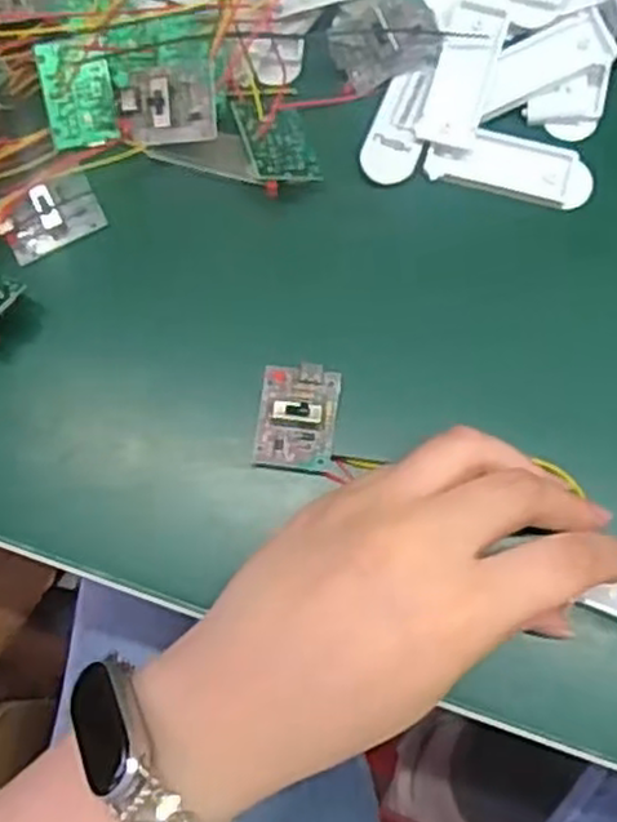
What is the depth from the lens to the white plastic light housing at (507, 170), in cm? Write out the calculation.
Edges: (427, 148), (593, 186)
Physical span across the line of sight ≈ 6.0 cm
Span in pixels = sqrt((593 - 427)^2 + (186 - 148)^2) = 170 px
Focal length ≈ 890 px
Depth = focal length * physical span / span in pixels = 890 * 6.0 / 170 = 31.4 cm
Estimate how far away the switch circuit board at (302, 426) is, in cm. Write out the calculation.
Edges: (304, 364), (290, 471)
Physical span across the line of sight ≈ 3.6 cm
Span in pixels = sqrt((304 - 290)^2 + (471 - 364)^2) = 108 px
Depth = focal length * physical span / span in pixels = 890 * 3.6 / 108 = 29.7 cm
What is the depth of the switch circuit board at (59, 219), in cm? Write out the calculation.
Edges: (2, 237), (95, 193)
Physical span across the line of sight ≈ 3.7 cm
Span in pixels = sqrt((95 - 2)^2 + (237 - 193)^2) = 103 px
Depth = focal length * physical span / span in pixels = 890 * 3.7 / 103 = 32.0 cm
